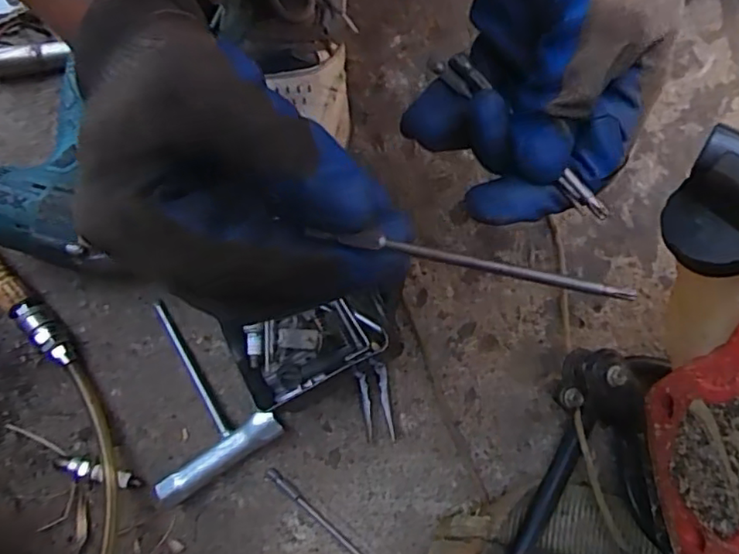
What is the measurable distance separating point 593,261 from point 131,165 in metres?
0.364

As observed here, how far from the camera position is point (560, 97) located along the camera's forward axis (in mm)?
227

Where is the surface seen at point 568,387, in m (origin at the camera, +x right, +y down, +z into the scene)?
(0.129, 0.072, 0.391)

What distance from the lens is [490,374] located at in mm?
435

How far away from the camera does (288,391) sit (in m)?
0.416

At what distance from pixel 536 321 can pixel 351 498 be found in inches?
7.19

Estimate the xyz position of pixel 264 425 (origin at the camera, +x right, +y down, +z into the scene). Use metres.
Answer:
(-0.069, 0.098, 0.402)

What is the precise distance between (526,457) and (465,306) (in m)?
0.115

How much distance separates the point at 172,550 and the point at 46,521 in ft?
0.283

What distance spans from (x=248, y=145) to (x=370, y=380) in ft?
0.873

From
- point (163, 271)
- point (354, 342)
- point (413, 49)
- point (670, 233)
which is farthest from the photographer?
point (413, 49)

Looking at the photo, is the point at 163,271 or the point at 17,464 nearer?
the point at 163,271

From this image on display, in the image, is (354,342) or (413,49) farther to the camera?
(413,49)

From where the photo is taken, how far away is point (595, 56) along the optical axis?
220 millimetres

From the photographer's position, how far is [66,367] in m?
0.447

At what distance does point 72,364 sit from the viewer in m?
0.449

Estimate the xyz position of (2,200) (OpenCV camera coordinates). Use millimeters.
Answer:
(-249, -52, 421)

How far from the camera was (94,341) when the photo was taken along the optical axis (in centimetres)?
45.9

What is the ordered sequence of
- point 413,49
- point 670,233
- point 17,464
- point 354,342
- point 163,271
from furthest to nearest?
1. point 413,49
2. point 17,464
3. point 354,342
4. point 670,233
5. point 163,271

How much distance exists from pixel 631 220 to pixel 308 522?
326mm

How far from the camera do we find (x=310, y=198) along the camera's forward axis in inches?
7.25

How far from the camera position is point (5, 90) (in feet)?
1.723

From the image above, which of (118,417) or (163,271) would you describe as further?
(118,417)
